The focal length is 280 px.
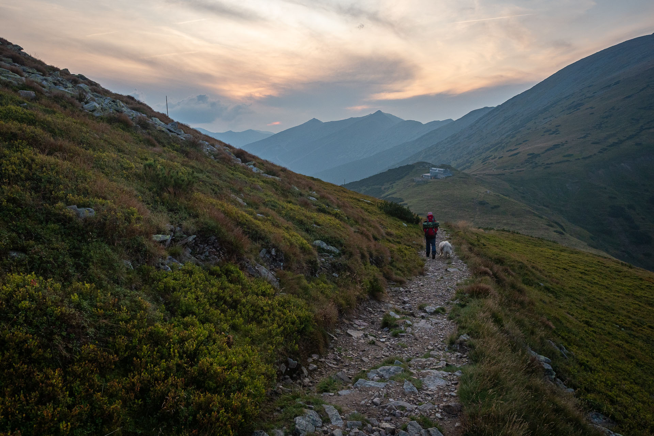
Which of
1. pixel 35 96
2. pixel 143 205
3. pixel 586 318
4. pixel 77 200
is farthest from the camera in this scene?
pixel 586 318

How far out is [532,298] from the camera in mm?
18672

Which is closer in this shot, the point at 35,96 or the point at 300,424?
the point at 300,424

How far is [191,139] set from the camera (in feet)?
78.1

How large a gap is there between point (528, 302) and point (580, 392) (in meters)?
6.23

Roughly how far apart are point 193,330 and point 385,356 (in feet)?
18.8

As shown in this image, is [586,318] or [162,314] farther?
[586,318]

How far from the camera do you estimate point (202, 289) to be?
7801 millimetres

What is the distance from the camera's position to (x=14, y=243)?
576 centimetres

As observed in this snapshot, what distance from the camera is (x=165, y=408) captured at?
4434 millimetres

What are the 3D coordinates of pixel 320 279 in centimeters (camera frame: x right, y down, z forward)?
(-28, 261, 1194)

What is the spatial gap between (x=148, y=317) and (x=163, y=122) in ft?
84.9

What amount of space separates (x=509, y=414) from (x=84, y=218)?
1047 cm

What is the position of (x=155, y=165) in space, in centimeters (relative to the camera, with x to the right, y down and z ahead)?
(-782, -242, 1291)

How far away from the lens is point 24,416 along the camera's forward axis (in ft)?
11.4

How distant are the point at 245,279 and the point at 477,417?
22.6 ft

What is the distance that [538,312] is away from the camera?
17109mm

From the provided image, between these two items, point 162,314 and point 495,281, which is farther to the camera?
point 495,281

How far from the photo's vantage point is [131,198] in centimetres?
919

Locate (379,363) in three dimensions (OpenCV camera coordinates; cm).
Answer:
(153, 428, 830)

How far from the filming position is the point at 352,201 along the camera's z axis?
36.2 m

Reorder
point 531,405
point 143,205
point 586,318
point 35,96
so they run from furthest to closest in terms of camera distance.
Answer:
point 586,318
point 35,96
point 143,205
point 531,405

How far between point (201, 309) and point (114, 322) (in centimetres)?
198
